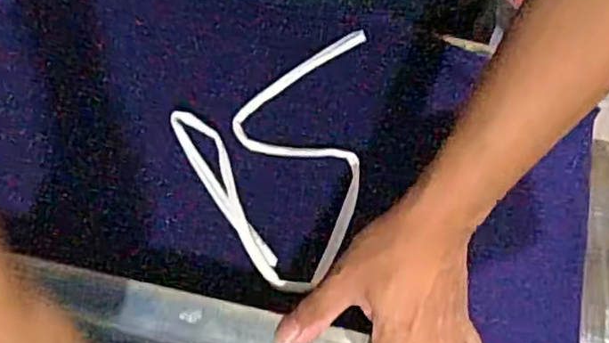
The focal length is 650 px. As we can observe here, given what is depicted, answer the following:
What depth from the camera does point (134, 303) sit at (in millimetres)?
462

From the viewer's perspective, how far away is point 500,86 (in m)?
0.401

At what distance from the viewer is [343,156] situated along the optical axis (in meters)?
0.567

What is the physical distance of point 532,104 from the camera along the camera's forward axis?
0.394 m

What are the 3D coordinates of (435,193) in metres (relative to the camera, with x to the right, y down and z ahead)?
(0.083, 0.014, 0.415)

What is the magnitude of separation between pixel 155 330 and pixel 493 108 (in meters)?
0.273

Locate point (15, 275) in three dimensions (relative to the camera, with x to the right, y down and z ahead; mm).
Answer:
(-145, 52, 320)

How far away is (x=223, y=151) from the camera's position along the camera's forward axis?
0.560 metres

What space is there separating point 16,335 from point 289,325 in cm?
18.6

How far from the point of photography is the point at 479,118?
40.7 centimetres

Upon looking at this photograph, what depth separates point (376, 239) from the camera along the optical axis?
434mm

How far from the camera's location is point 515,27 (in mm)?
408

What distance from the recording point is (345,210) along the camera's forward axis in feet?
1.761

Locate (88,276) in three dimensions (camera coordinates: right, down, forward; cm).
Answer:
(-15.7, 7.6, 46.6)
